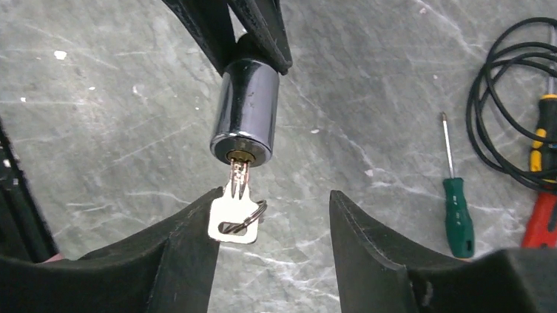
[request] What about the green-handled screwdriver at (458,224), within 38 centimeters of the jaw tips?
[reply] yes
